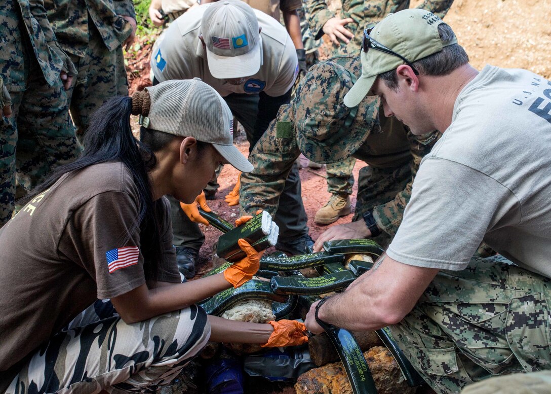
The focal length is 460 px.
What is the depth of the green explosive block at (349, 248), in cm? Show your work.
Edge pixels: (323, 246), (383, 249)
Actual size ≈ 39.5 cm
Size in the image = √((383 − 323)² + (249 − 246)²) = 60 px
Distance = focal length × actual size / size in the image = 460 × 39.5 / 60 = 302.8 cm
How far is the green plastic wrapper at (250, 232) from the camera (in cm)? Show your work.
Edge pixels: (217, 255), (275, 223)
Actual size ≈ 33.7 cm
Size in the image = √((275 − 217)² + (255 − 223)²) = 66 px
Distance = focal length × actual size / size in the image = 460 × 33.7 / 66 = 234.9 cm
